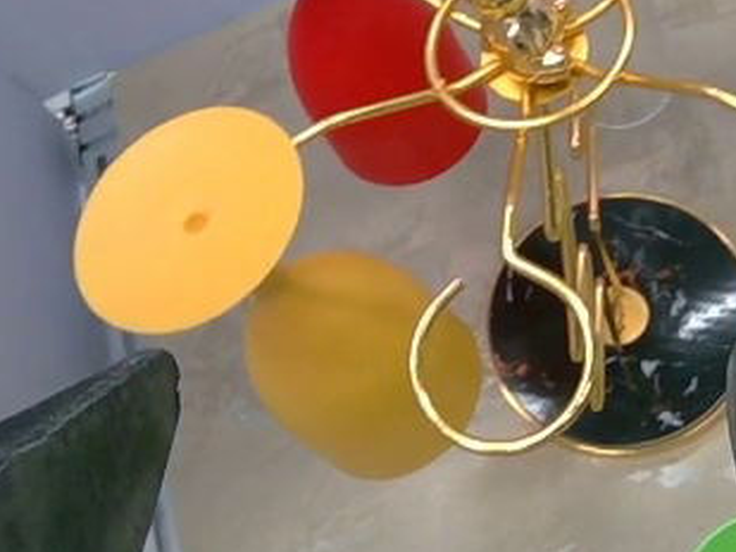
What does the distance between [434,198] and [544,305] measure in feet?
0.389

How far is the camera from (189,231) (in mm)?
284

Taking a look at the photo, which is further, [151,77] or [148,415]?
[151,77]

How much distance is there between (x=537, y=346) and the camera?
1.736 feet

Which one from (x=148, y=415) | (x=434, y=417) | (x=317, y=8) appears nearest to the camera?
(x=148, y=415)

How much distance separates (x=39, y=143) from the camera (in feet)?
2.472

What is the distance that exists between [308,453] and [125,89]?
0.345m

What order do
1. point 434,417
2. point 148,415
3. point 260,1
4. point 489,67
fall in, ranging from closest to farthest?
point 148,415 → point 434,417 → point 489,67 → point 260,1

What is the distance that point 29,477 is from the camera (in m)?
0.108

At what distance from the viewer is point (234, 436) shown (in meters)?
0.600

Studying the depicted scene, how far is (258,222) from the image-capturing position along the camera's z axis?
0.272m

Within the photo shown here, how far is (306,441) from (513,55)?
0.176m

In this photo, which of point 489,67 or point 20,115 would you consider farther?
point 20,115

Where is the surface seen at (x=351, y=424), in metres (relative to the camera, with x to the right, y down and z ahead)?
(-0.005, 0.055, 0.354)

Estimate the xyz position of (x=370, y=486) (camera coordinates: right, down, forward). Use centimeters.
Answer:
(0.3, 12.2, 55.6)

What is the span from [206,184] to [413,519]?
31.2 centimetres

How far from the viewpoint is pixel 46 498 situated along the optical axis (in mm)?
112

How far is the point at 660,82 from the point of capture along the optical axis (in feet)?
0.836

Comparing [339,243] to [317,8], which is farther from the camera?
[339,243]

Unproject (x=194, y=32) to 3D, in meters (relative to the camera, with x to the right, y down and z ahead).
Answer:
(-0.137, -0.195, 0.751)

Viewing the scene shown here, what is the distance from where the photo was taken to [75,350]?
26.84 inches

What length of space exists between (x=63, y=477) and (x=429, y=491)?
0.444m

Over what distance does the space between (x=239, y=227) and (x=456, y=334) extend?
14.1 centimetres
